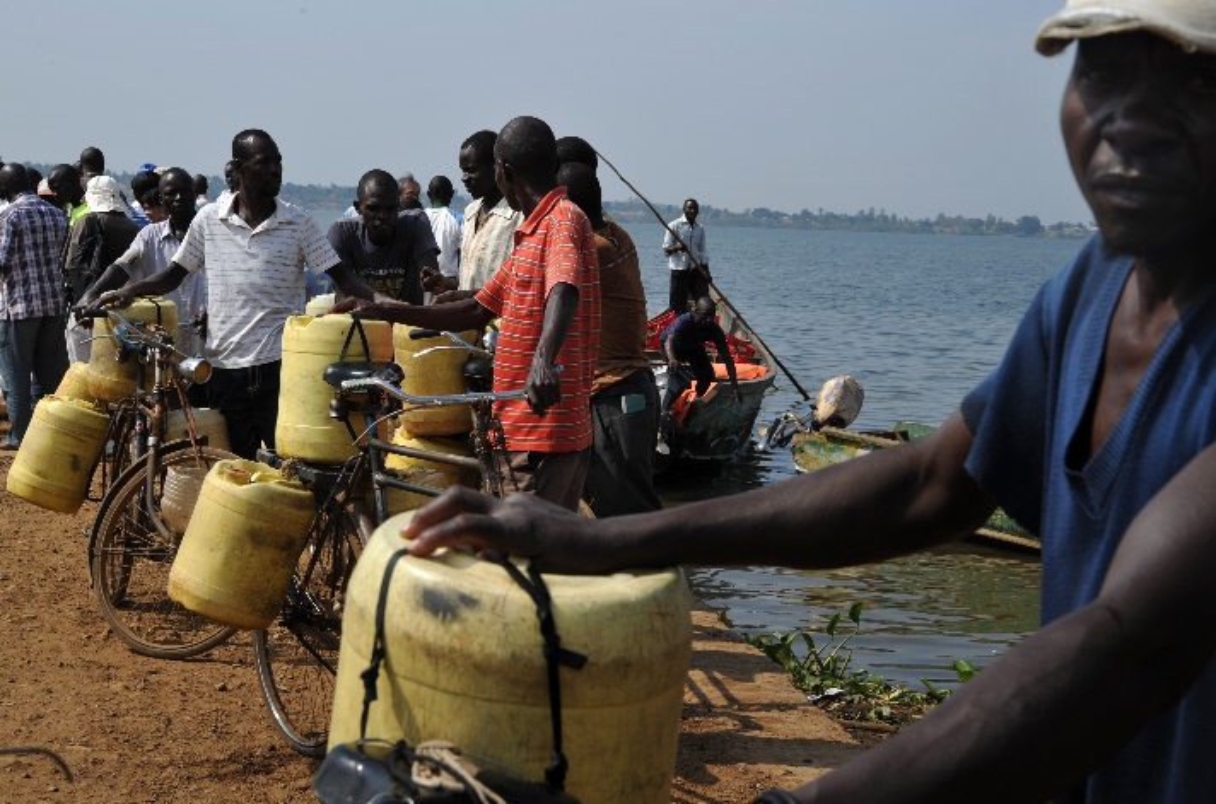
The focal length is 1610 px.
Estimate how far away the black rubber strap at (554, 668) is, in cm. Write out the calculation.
Edge pixels: (526, 569), (567, 795)
Actual span ≈ 30.7 cm
Span in pixels = √((567 − 526)² + (795 − 569)²) = 230 px
Distance = focal length × actual span / span in pixels = 1610 × 30.7 / 230 = 214.9 cm
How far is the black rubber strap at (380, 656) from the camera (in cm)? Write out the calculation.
Edge pixels: (399, 548), (360, 738)
Actual span ≈ 26.3 cm
Span in pixels = √((399 − 360)² + (738 − 548)²) = 194 px
Distance = focal length × actual span / span in pixels = 1610 × 26.3 / 194 = 218.3 cm
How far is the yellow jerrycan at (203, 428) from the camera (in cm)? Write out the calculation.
Edge pixels: (166, 421), (227, 431)
Actual span ≈ 28.3 cm
Span in pixels = √((227 − 166)² + (431 − 421)²) = 62 px
Distance = focal length × actual span / span in pixels = 1610 × 28.3 / 62 = 734.9 cm
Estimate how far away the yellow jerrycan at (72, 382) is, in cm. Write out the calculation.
Edge pixels: (55, 396), (94, 396)
Actual span ≈ 19.2 cm
Span in pixels = 94 − 55 = 39 px
Distance = focal length × actual span / span in pixels = 1610 × 19.2 / 39 = 792.6 cm
